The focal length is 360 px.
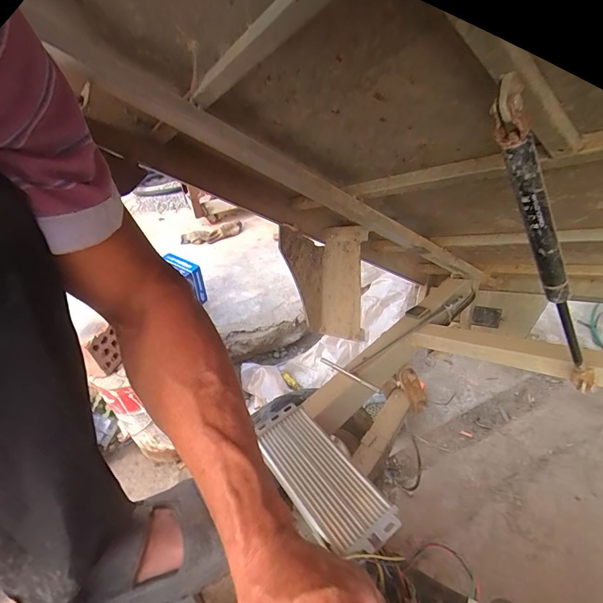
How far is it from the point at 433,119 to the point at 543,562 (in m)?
0.925

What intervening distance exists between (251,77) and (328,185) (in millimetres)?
206

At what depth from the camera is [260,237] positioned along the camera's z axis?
180.0cm

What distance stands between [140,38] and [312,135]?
0.207m

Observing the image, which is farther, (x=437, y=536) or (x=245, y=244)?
(x=245, y=244)

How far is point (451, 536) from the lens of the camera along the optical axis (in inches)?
33.31

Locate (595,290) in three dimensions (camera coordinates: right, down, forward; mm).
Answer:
(607, -22, 751)

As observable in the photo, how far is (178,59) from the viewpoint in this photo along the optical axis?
0.376m

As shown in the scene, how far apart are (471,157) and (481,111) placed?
0.444 feet

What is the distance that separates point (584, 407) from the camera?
1153mm

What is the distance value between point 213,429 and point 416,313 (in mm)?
541

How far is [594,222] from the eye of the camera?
0.528 meters

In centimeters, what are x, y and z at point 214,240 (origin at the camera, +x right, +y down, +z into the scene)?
(-43.7, -30.9, 182.6)

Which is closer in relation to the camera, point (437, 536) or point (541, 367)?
point (541, 367)

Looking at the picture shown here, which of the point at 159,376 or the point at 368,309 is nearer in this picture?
the point at 159,376

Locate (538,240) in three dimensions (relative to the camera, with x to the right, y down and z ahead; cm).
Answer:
(21.8, -5.7, 33.3)

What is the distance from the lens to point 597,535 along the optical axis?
822 millimetres

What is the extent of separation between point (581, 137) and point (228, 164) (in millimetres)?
485

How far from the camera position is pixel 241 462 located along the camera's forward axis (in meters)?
0.281

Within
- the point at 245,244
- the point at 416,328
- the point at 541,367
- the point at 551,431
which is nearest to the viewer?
the point at 541,367

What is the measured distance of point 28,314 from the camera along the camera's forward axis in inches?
8.12

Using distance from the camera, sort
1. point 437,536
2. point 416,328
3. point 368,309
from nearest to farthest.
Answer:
point 416,328
point 437,536
point 368,309

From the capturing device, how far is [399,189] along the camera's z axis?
0.520 meters
